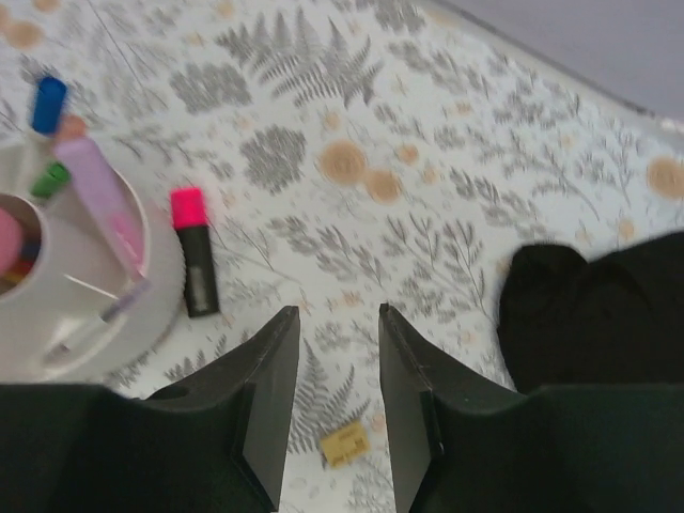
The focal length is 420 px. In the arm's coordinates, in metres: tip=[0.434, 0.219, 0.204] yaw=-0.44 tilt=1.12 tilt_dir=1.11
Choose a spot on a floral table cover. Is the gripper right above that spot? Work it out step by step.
Floral table cover: at (376, 157)
Spot straight below the gripper: (333, 344)
Error right in the image: about 0.037 m
Error up in the image: about 0.160 m
Image right, in the arm's axes = (cos(yaw), sin(yaw)) = (cos(-0.44), sin(-0.44)) = (0.905, -0.426)
Image up, in the arm's axes = (-sin(yaw), cos(yaw)) = (0.426, 0.905)
Move = error right * image right + error up * image up = 0.037 * (0.905, -0.426) + 0.160 * (0.426, 0.905) = (0.102, 0.129) m
Target = tip + move = (0.434, 0.219) + (0.102, 0.129) = (0.536, 0.348) m
Length of the move = sqrt(0.102^2 + 0.129^2) = 0.164 m
Lined up (within 0.02 m)? 0.164 >= 0.02, so no
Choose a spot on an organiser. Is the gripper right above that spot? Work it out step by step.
Organiser: at (77, 277)
Spot straight below the gripper: (333, 344)
Error right in the image: about -0.150 m
Error up in the image: about 0.032 m
Image right, in the arm's axes = (cos(yaw), sin(yaw)) = (cos(-0.44), sin(-0.44)) = (0.905, -0.426)
Image up, in the arm's axes = (-sin(yaw), cos(yaw)) = (0.426, 0.905)
Move = error right * image right + error up * image up = -0.150 * (0.905, -0.426) + 0.032 * (0.426, 0.905) = (-0.122, 0.093) m
Target = tip + move = (0.434, 0.219) + (-0.122, 0.093) = (0.312, 0.312) m
Length of the move = sqrt((-0.122)^2 + 0.093^2) = 0.153 m
Lined up (within 0.02 m)? 0.153 >= 0.02, so no
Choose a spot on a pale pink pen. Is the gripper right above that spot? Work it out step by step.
Pale pink pen: at (93, 176)
Spot straight below the gripper: (333, 344)
Error right in the image: about -0.141 m
Error up in the image: about 0.089 m
Image right, in the arm's axes = (cos(yaw), sin(yaw)) = (cos(-0.44), sin(-0.44)) = (0.905, -0.426)
Image up, in the arm's axes = (-sin(yaw), cos(yaw)) = (0.426, 0.905)
Move = error right * image right + error up * image up = -0.141 * (0.905, -0.426) + 0.089 * (0.426, 0.905) = (-0.090, 0.141) m
Target = tip + move = (0.434, 0.219) + (-0.090, 0.141) = (0.344, 0.360) m
Length of the move = sqrt((-0.090)^2 + 0.141^2) = 0.167 m
Lined up (within 0.02 m)? 0.167 >= 0.02, so no
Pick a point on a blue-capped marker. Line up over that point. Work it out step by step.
Blue-capped marker: at (50, 91)
Spot straight below the gripper: (333, 344)
Error right in the image: about -0.152 m
Error up in the image: about 0.124 m
Image right, in the arm's axes = (cos(yaw), sin(yaw)) = (cos(-0.44), sin(-0.44)) = (0.905, -0.426)
Image up, in the arm's axes = (-sin(yaw), cos(yaw)) = (0.426, 0.905)
Move = error right * image right + error up * image up = -0.152 * (0.905, -0.426) + 0.124 * (0.426, 0.905) = (-0.085, 0.177) m
Target = tip + move = (0.434, 0.219) + (-0.085, 0.177) = (0.349, 0.396) m
Length of the move = sqrt((-0.085)^2 + 0.177^2) = 0.196 m
Lined up already (within 0.02 m)? 0.196 >= 0.02, so no
